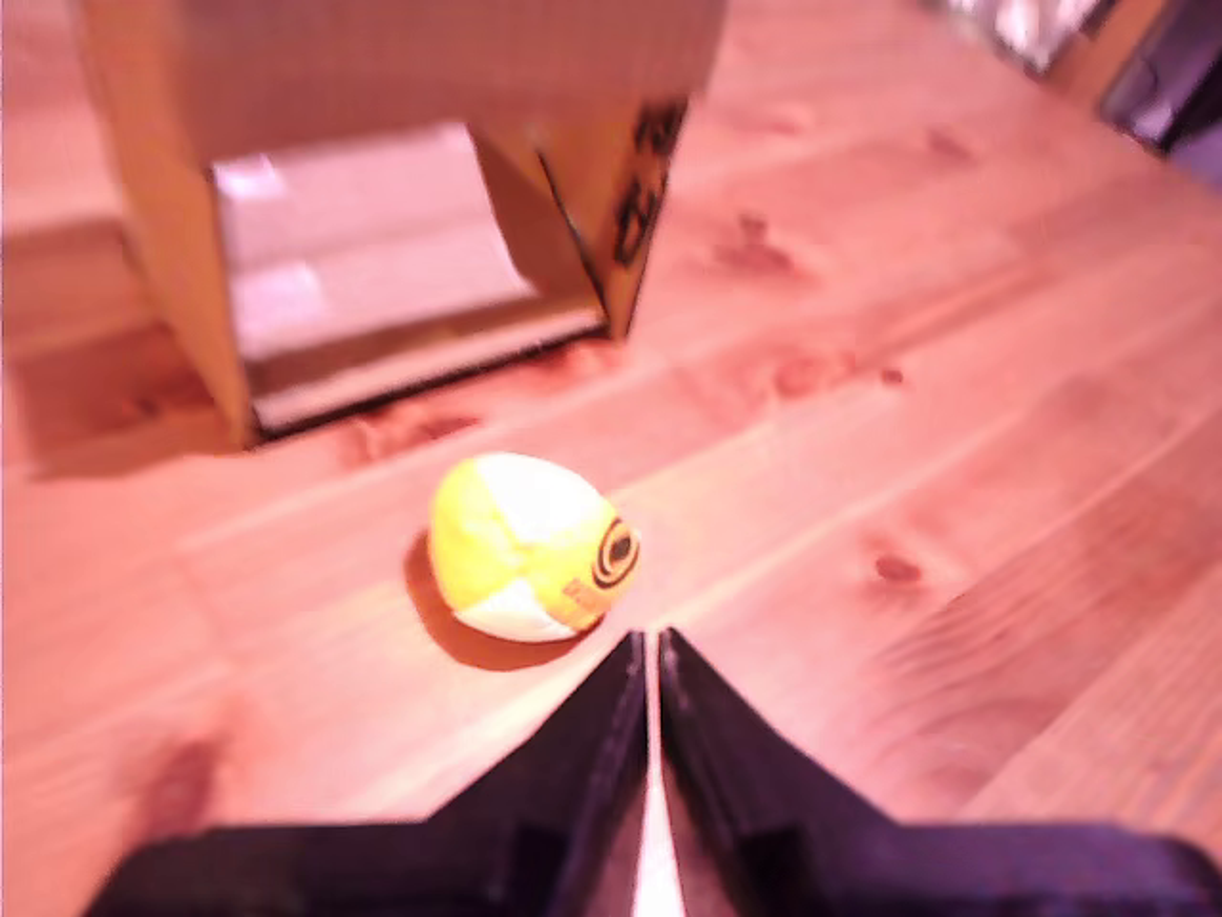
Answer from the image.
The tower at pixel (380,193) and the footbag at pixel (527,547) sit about 6.2 inches from each other.
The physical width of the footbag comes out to 2.2 inches.
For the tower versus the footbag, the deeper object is the tower.
